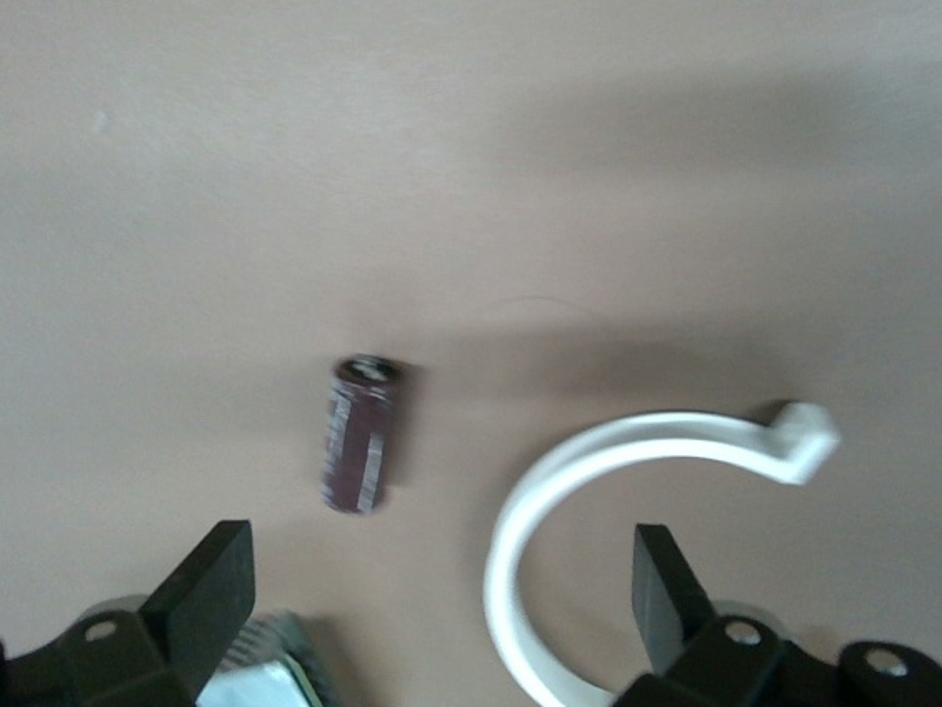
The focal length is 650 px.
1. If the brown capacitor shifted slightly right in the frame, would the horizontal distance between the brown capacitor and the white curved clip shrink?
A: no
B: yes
B
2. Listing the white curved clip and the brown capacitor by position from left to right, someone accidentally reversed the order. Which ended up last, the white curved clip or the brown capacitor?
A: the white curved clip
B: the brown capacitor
B
